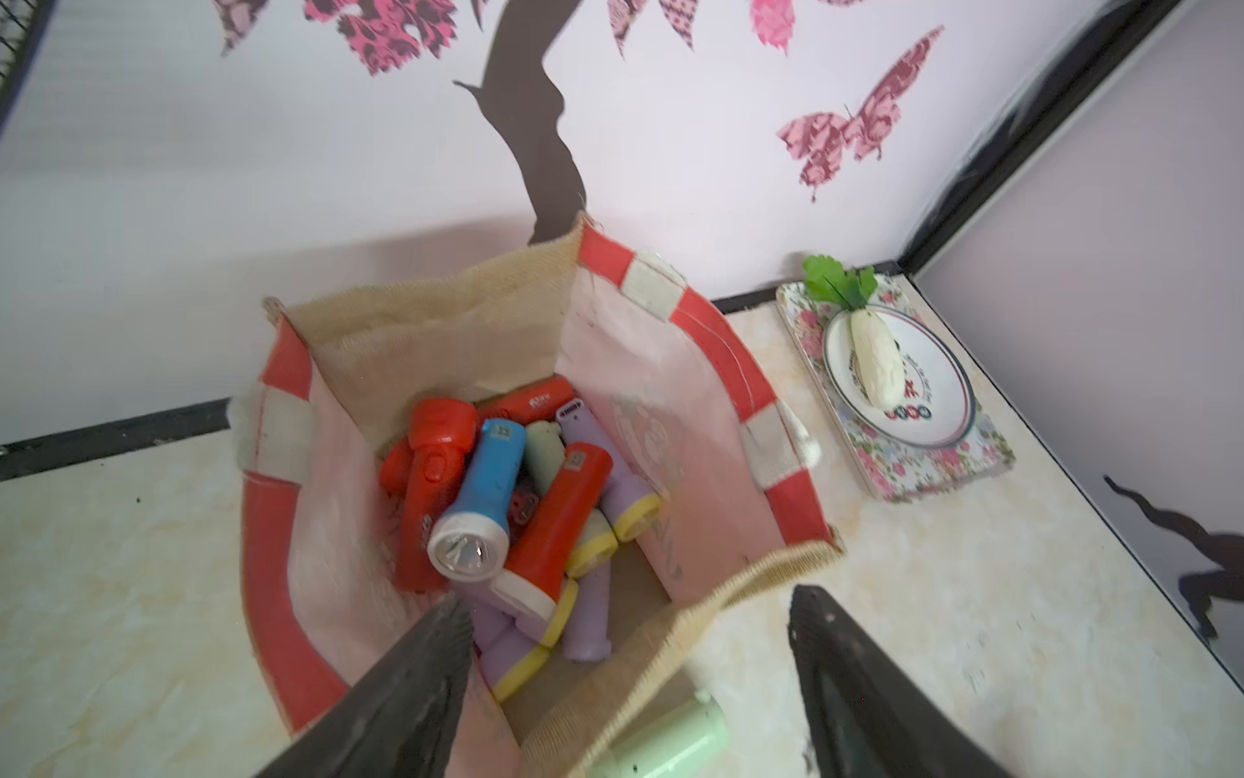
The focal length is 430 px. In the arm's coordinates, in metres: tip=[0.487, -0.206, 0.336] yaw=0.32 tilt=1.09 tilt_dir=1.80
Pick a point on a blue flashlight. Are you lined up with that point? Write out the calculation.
Blue flashlight: pixel (480, 498)
Where the gripper would land if lowered vertically: (561, 677)
Offset right in the picture ≈ -0.067 m
Offset up in the picture ≈ 0.088 m
Picture right, in the arm's axes = (cos(yaw), sin(yaw)) = (cos(0.32), sin(0.32)) = (0.949, 0.315)
Picture up, in the arm's axes = (-sin(yaw), cos(yaw)) = (-0.315, 0.949)
Move = offset right × picture right + offset up × picture up = -0.067 × (0.949, 0.315) + 0.088 × (-0.315, 0.949) = (-0.091, 0.062) m
New position = tip + move = (0.487, -0.206) + (-0.091, 0.062) = (0.396, -0.144) m
Distance to move = √((-0.091)² + 0.062²) = 0.110 m
Lined up (within 0.02 m)? 0.110 ≥ 0.02, so no
